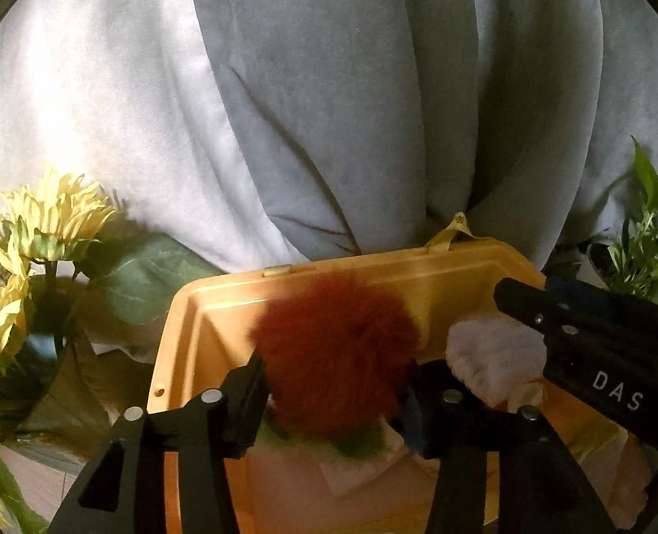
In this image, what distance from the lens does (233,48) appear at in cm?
15.4

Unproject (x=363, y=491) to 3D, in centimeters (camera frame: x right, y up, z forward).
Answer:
(2.8, -18.3, 17.1)

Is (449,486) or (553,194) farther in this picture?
(553,194)

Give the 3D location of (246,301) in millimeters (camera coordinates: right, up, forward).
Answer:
(-59, -25, 192)

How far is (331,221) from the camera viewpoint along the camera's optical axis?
253mm

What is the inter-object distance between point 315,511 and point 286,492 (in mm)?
30

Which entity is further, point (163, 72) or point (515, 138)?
point (515, 138)

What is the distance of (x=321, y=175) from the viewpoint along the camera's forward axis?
0.223 metres

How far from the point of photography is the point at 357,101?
143mm

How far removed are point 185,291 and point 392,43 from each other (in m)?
0.210

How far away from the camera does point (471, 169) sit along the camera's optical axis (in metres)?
0.205

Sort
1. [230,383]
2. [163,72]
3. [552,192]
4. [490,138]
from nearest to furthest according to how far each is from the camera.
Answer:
[230,383] < [163,72] < [552,192] < [490,138]

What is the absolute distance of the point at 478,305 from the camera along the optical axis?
0.249 meters

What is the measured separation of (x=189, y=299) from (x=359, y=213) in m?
0.142

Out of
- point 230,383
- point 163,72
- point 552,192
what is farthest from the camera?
point 552,192

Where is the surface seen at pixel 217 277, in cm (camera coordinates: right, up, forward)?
(-8.4, -0.7, 19.7)

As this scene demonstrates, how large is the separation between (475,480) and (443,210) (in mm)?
220

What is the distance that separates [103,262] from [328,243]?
20.2cm

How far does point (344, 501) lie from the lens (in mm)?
164

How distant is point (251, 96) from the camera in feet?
0.611

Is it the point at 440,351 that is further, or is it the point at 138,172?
the point at 440,351

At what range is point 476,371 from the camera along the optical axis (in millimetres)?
166

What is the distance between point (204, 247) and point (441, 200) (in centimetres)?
20.0
